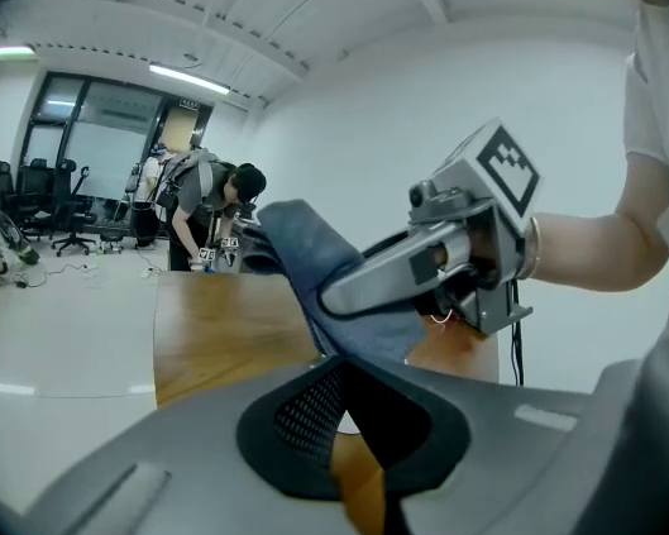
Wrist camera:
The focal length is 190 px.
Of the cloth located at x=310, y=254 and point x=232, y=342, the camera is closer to the cloth located at x=310, y=254.
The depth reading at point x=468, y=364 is three hundred twenty-five millimetres.
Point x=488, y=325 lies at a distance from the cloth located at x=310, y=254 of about one hundred fifty-seven millimetres.
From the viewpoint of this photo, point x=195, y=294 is three hundred twelve millimetres away.
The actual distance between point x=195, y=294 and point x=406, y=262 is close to three hundred sixty-nine millimetres.
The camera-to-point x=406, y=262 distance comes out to one hundred eleven millimetres.
